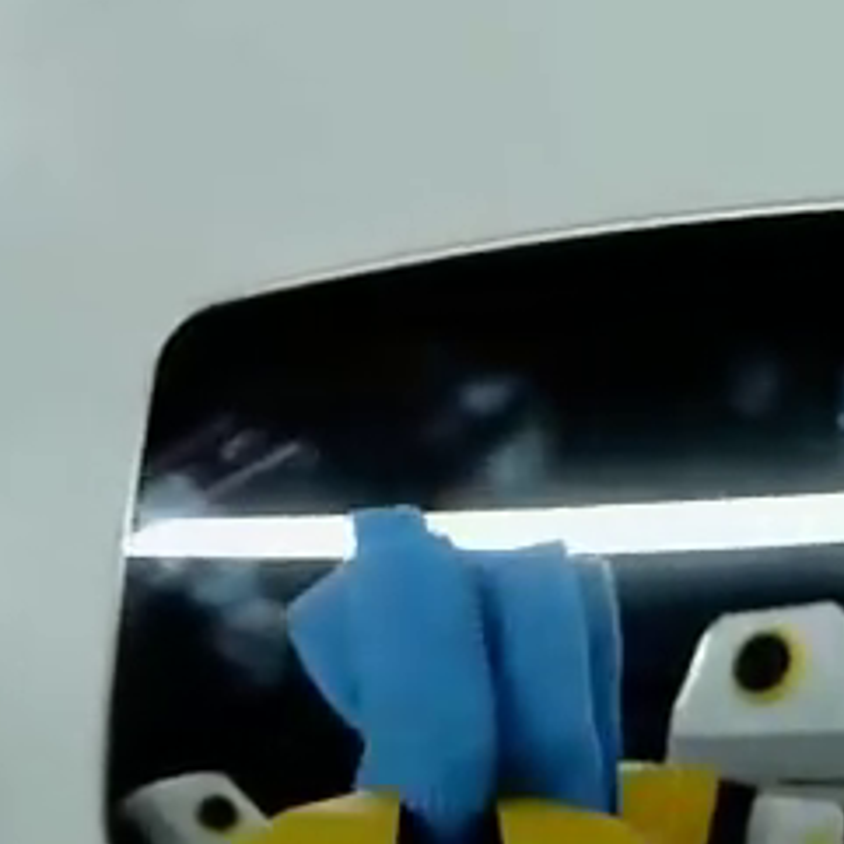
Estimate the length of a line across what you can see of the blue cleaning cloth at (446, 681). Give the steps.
Physical size ≈ 5.1 cm
Edges: (313, 681), (618, 681)
Apparent size = 618 - 313 = 305 px
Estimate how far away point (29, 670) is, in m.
0.205
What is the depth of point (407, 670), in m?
0.108
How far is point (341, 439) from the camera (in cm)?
16.7
